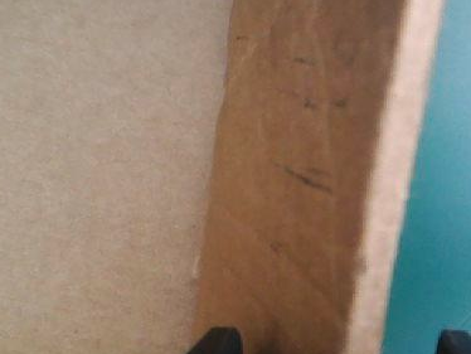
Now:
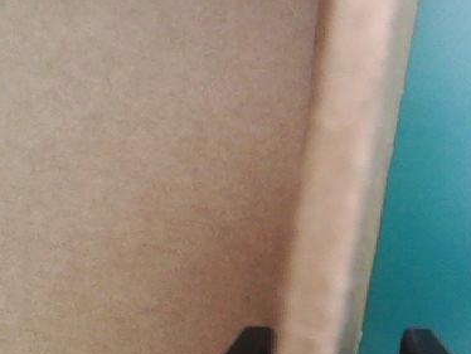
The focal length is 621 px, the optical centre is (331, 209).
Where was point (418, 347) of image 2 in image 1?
on the gripper
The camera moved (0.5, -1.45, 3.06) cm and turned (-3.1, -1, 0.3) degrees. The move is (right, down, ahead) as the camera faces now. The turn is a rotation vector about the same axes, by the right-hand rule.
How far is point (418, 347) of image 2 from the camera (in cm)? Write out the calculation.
In image 1: it moves with the camera, so can't triangulate
Depth by eye: about 10.8 cm
